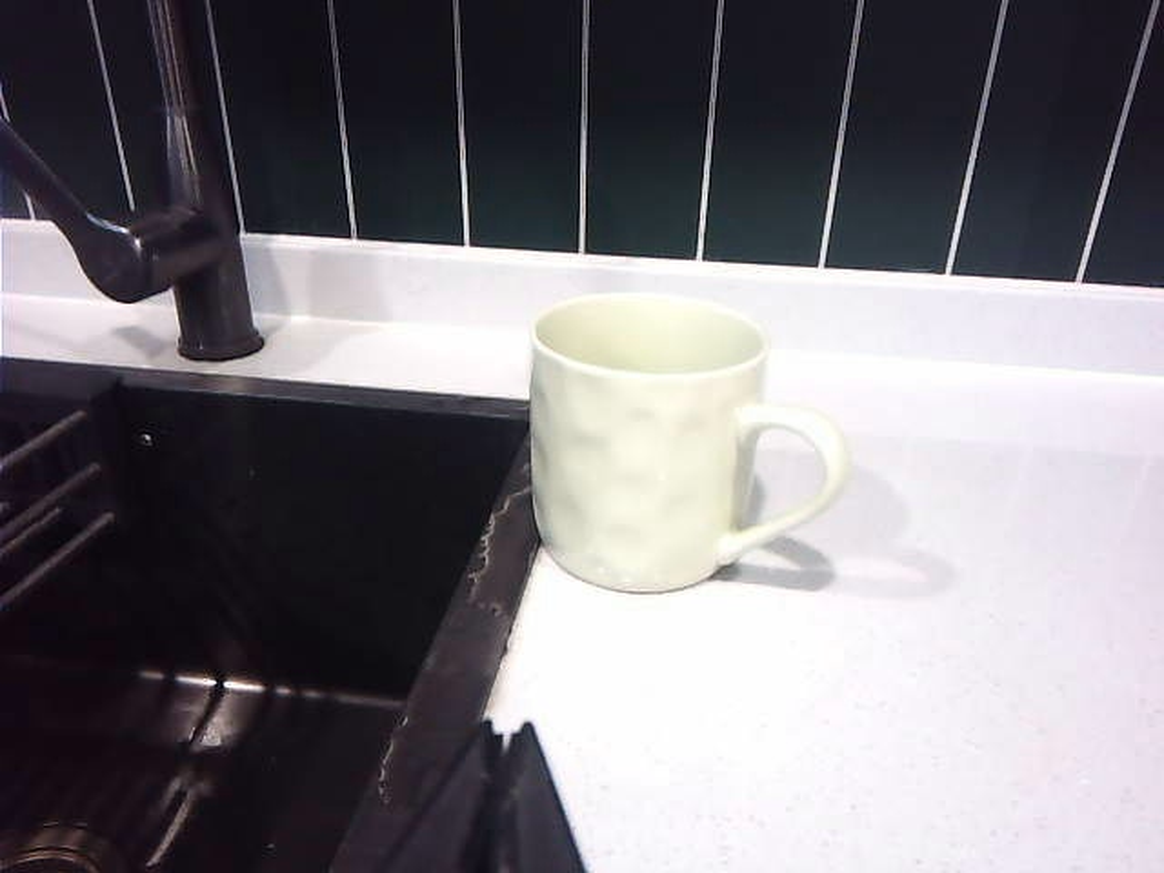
> Judging by the image, how wide do you think the mug @ column 650, row 446 is?
11.1 centimetres
> Which sits closer to the camera, the worktop @ column 946, row 675 or the sink @ column 275, row 548, in this frame?
the worktop
> Depth reading at the mug @ column 650, row 446?
27.7 centimetres
